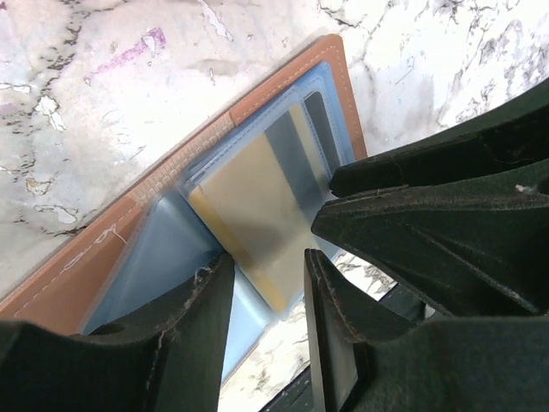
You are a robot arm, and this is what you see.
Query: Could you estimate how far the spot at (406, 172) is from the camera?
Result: 15 centimetres.
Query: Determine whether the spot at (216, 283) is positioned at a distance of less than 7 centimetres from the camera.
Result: No.
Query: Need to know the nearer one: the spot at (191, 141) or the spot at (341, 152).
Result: The spot at (191, 141).
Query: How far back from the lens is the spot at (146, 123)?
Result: 11 centimetres.
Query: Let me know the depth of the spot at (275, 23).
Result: 13 centimetres.
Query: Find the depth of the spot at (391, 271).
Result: 14 centimetres.
